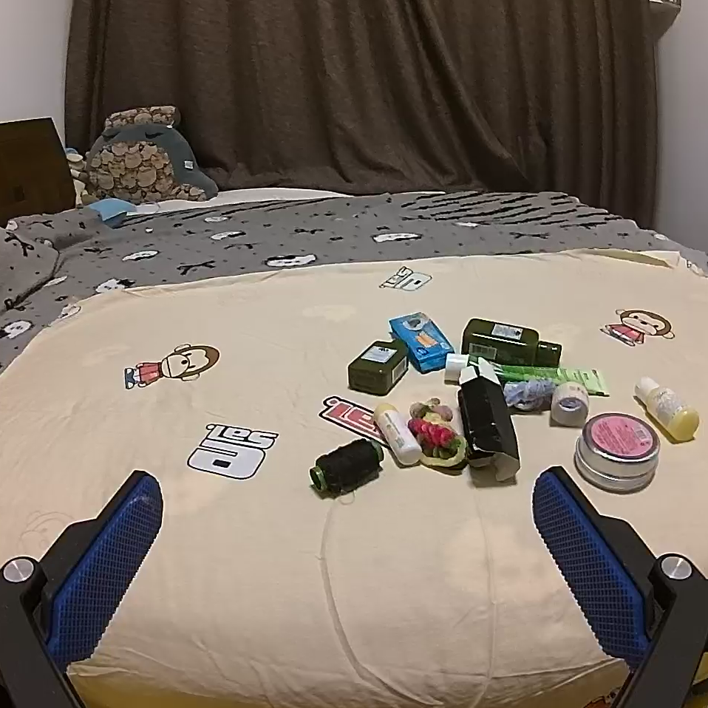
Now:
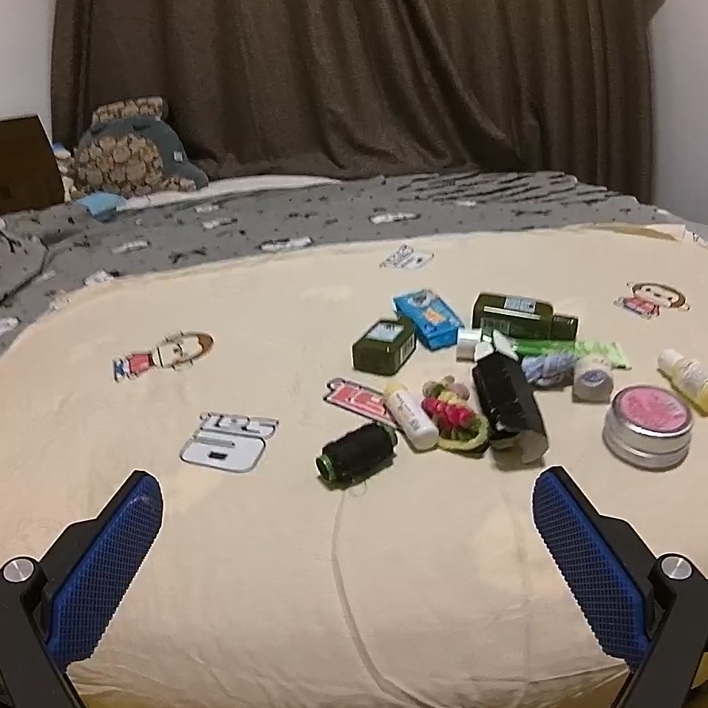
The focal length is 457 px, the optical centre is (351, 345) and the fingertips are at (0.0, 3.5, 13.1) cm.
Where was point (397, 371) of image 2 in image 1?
[388, 391]
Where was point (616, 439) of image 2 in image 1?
[585, 463]
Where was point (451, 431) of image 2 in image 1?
[433, 450]
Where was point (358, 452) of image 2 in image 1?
[349, 465]
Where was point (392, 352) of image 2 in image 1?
[384, 374]
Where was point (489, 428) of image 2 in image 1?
[467, 448]
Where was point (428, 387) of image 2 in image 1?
[415, 408]
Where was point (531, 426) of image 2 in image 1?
[504, 449]
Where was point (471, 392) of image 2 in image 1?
[455, 413]
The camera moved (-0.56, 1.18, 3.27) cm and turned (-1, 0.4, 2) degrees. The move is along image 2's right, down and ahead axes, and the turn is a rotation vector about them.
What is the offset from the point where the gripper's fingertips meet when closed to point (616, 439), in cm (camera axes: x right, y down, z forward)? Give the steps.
In image 1: (585, 463)
Lens distortion: too large to triangulate
Depth by eye ~ 26.7 cm
Right of the camera ~ 17.9 cm
Down from the camera ~ 6.4 cm
From the fingertips = (right, down, depth) - fingertips = (17.9, 6.4, 26.7) - (0.0, 3.5, 13.1) = (17.9, 2.9, 13.6) cm
Would the fingertips close on that exact spot? no
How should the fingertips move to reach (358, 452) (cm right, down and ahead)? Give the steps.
In image 1: (349, 465)
Lens distortion: small
With the camera's turn undone = (349, 465) rotated by (1, -0.4, -2) degrees = (350, 457)
Disparity in x = 350 - 358 = -8 px, too small to triangulate
Depth by eye ~ 28.0 cm
Right of the camera = (x - centre x) * depth / focal length = (358 - 351) * 28.0 / 457 = 0.4 cm
Down from the camera = (y - centre y) * depth / focal length = (452 - 345) * 28.0 / 457 = 6.6 cm
From the fingertips = (right, down, depth) - fingertips = (0.4, 6.6, 28.0) - (0.0, 3.5, 13.1) = (0.4, 3.1, 14.9) cm
Would the fingertips close on that exact spot? no
